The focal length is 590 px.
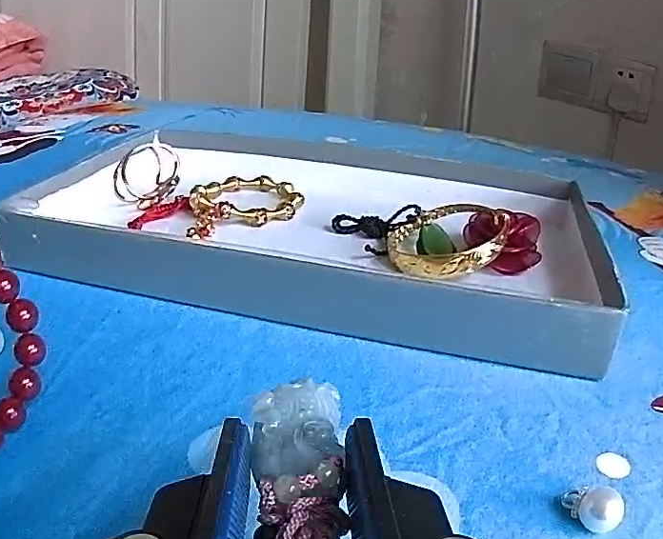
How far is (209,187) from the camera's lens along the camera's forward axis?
363mm

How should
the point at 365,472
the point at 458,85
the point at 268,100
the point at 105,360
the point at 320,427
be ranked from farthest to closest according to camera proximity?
the point at 268,100
the point at 458,85
the point at 105,360
the point at 320,427
the point at 365,472

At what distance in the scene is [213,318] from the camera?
246 mm

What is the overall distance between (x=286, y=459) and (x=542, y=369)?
143 mm

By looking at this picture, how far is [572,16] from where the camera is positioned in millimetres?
775

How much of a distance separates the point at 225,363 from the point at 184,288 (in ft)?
0.154

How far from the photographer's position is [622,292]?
216 mm

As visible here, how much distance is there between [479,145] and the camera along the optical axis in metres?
0.547

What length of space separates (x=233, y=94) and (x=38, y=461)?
968 mm

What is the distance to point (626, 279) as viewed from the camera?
0.307 metres

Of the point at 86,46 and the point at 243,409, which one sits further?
the point at 86,46

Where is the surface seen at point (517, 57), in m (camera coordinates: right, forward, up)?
(0.290, 0.839, 0.329)

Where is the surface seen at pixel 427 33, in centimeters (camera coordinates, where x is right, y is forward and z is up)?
(15.8, 89.2, 38.2)

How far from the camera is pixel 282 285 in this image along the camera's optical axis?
235 mm

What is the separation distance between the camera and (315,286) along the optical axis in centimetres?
23.0

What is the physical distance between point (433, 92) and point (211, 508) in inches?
36.28

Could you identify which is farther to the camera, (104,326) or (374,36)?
(374,36)

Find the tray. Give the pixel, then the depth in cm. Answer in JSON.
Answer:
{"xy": [292, 287], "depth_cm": 23.4}
